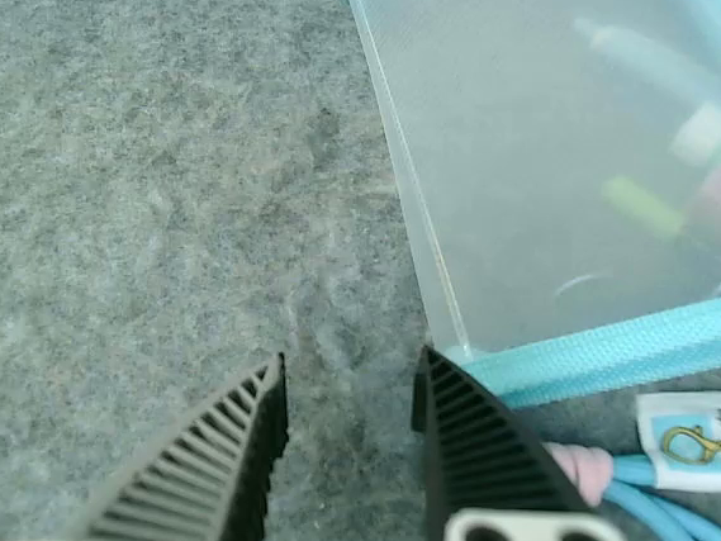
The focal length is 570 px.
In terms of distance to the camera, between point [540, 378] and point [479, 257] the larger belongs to point [479, 257].
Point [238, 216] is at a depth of 18.2 cm.
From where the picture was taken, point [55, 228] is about 18.4 cm away.
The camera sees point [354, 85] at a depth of 19.7 cm.
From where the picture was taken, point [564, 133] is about 17.9 cm away.
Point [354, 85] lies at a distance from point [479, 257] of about 7.7 cm.
